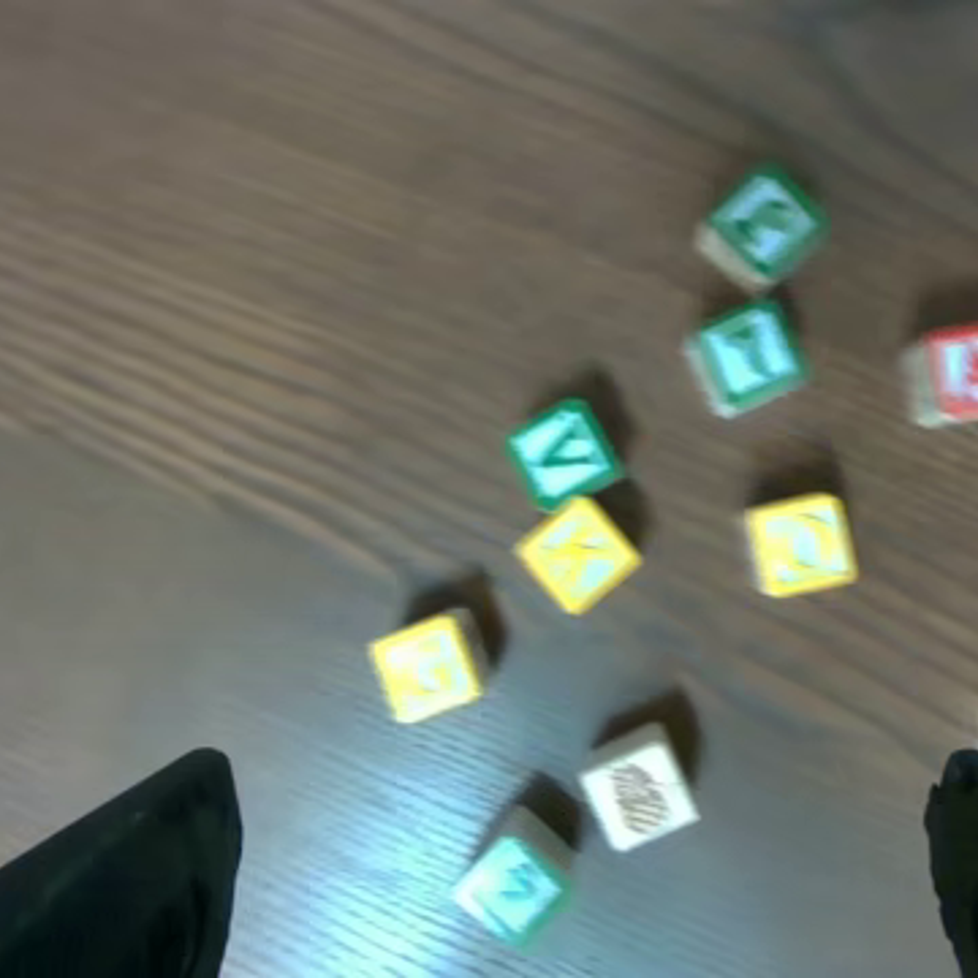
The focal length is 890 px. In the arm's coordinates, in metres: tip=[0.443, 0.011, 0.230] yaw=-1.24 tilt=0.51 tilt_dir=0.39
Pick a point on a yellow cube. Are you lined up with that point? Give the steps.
Yellow cube: pixel (580, 558)
Going straight down, the gripper lands at: (595, 614)
Gap right in the picture ≈ -0.005 m
Gap up in the picture ≈ 0.022 m
Picture right, in the arm's axes = (cos(yaw), sin(yaw)) = (cos(-1.24), sin(-1.24)) = (0.325, -0.946)
Picture up, in the arm's axes = (-sin(yaw), cos(yaw)) = (0.946, 0.325)
Move = gap right × picture right + gap up × picture up = -0.005 × (0.325, -0.946) + 0.022 × (0.946, 0.325) = (0.019, 0.012) m
Target = tip + move = (0.443, 0.011) + (0.019, 0.012) = (0.462, 0.023) m
Distance to move = √(0.019² + 0.012²) = 0.022 m
Lined up (within 0.02 m)? 0.022 ≥ 0.02, so no
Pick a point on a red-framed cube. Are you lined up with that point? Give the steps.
Red-framed cube: pixel (965, 365)
Going straight down, the gripper lands at: (595, 614)
Gap right in the picture ≈ 0.124 m
Gap up in the picture ≈ 0.087 m
Picture right, in the arm's axes = (cos(yaw), sin(yaw)) = (cos(-1.24), sin(-1.24)) = (0.325, -0.946)
Picture up, in the arm's axes = (-sin(yaw), cos(yaw)) = (0.946, 0.325)
Move = gap right × picture right + gap up × picture up = 0.124 × (0.325, -0.946) + 0.087 × (0.946, 0.325) = (0.123, -0.089) m
Target = tip + move = (0.443, 0.011) + (0.123, -0.089) = (0.566, -0.078) m
Distance to move = √(0.123² + (-0.089)²) = 0.152 m
Lined up (within 0.02 m)? 0.152 ≥ 0.02, so no
